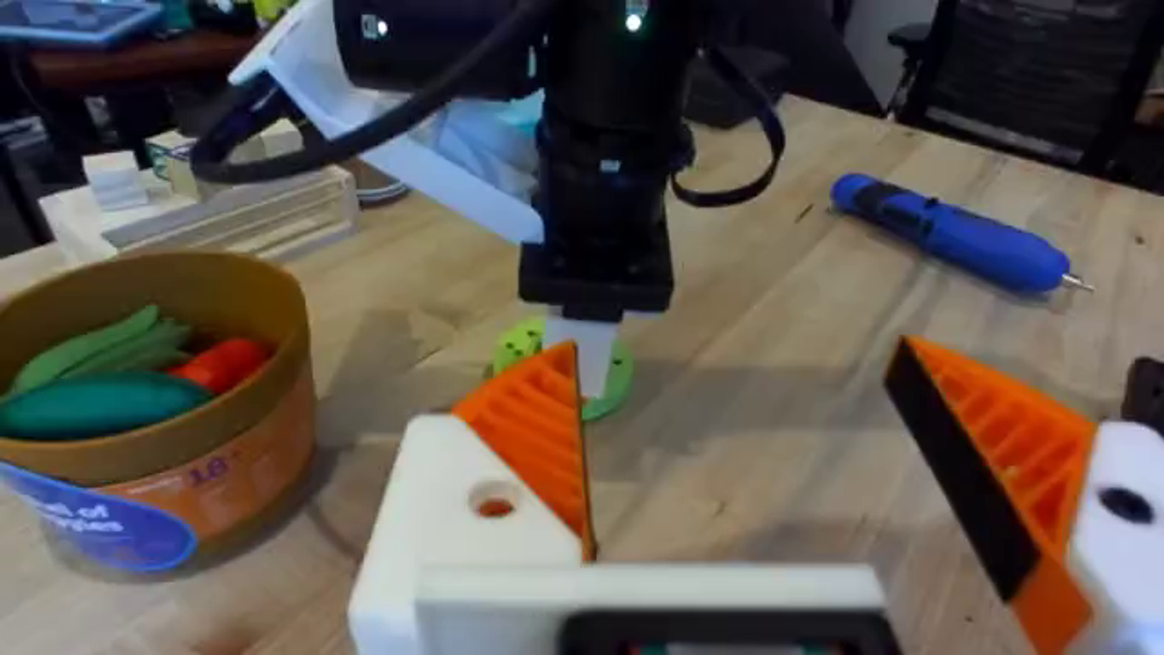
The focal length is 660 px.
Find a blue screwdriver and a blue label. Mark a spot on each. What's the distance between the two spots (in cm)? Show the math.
Blue screwdriver: pixel (1008, 255), depth ≈ 53.5 cm
Blue label: pixel (122, 534), depth ≈ 27.2 cm
Difference in the image plane ≈ 55.5 cm
Depth difference = 53.5 − 27.2 = 26.3 cm
Total distance = √(difference in the image plane² + depth difference²) = √(55.5² + 26.3²) = 61.4 cm
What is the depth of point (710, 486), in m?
0.367
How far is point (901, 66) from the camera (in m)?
2.241
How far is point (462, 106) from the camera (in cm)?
27.8
